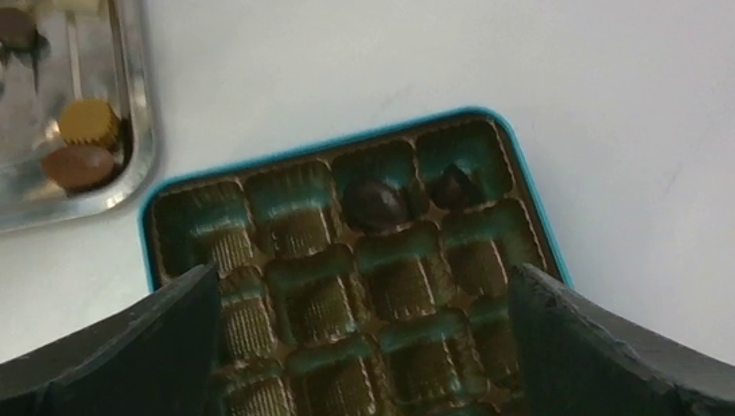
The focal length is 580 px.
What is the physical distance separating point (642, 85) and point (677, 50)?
38 mm

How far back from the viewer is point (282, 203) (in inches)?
11.56

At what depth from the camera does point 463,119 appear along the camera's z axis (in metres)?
0.291

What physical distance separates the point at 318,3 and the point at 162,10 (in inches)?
3.85

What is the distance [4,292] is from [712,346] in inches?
14.94

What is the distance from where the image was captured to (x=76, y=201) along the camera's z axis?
1.027 ft

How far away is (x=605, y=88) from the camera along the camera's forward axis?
359 mm

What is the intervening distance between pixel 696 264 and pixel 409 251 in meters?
0.167

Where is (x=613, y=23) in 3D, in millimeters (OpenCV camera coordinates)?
(159, -119, 374)

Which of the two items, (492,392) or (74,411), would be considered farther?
(492,392)

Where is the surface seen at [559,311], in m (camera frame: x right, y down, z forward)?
(0.036, 0.020, 0.109)

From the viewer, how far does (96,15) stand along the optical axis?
0.359 metres

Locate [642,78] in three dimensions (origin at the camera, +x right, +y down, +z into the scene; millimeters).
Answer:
(172, -81, 362)

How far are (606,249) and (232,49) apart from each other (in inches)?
9.87

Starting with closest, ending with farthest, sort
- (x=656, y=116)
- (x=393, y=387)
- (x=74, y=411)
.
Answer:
(x=74, y=411) < (x=393, y=387) < (x=656, y=116)

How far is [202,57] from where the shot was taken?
355mm

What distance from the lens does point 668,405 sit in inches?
2.74

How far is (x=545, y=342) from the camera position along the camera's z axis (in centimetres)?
11.6

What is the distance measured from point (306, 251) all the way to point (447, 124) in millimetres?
95

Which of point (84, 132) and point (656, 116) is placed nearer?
point (84, 132)

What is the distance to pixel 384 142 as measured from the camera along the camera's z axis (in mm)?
285

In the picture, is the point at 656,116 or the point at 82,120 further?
the point at 656,116

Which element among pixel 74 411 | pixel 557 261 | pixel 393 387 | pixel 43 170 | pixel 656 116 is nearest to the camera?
pixel 74 411
